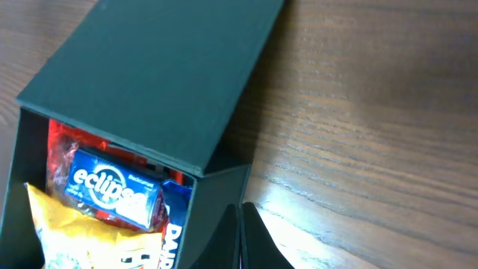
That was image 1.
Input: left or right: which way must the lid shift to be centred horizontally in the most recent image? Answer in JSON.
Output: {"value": "right"}
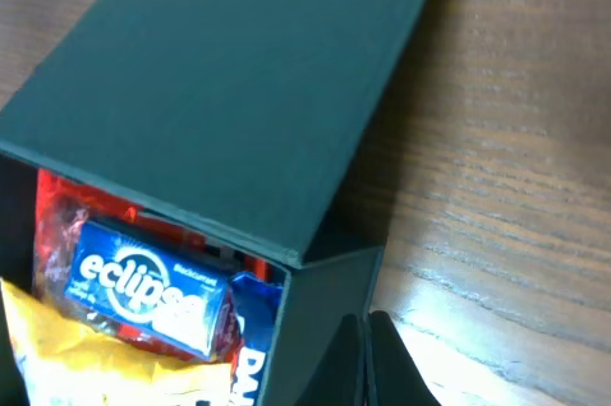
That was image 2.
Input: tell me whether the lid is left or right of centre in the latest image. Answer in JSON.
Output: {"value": "left"}
